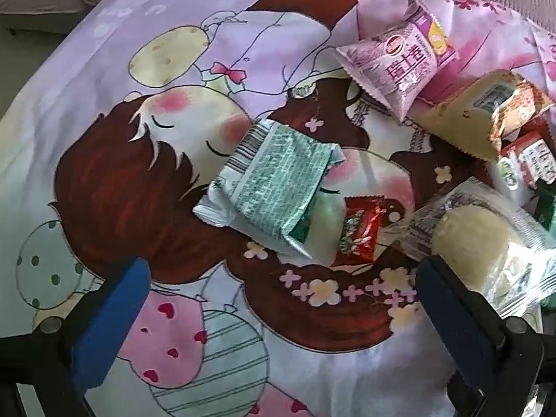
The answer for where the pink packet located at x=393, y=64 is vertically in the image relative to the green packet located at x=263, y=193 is up.
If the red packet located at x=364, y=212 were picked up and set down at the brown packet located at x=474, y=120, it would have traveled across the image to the right.
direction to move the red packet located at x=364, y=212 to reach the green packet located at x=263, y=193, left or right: left
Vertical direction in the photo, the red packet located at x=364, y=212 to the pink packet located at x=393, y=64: up.
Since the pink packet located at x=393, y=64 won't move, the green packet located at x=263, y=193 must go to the right in the image to meet it.
